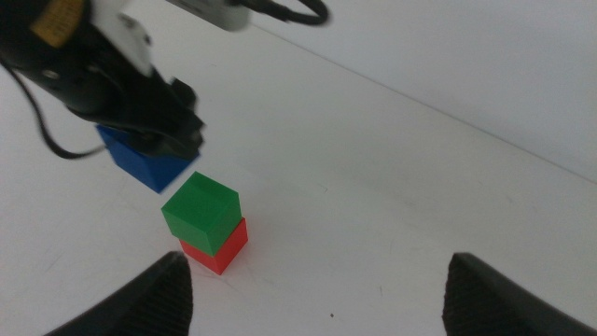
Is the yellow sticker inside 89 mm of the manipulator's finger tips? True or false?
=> False.
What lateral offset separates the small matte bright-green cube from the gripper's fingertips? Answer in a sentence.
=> The off-center distance of the small matte bright-green cube from the gripper centerline is 95 mm to the left.
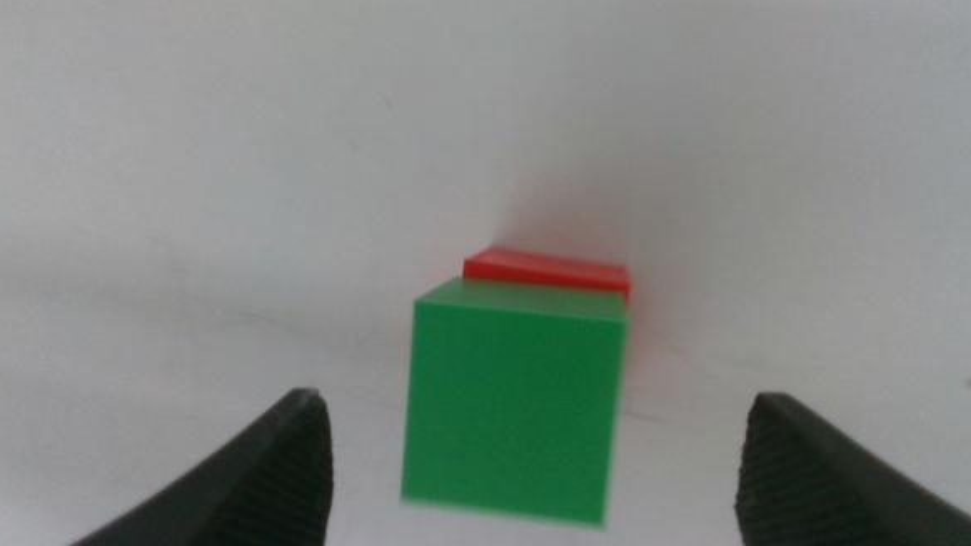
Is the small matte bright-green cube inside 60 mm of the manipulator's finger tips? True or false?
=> True.
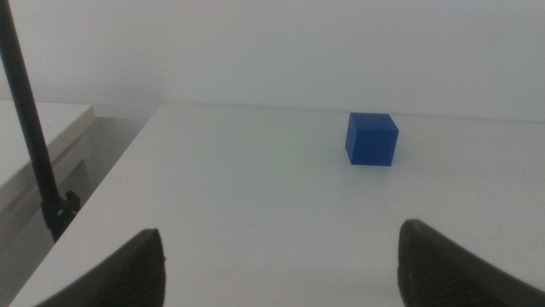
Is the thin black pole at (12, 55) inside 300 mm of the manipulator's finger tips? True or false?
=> False.
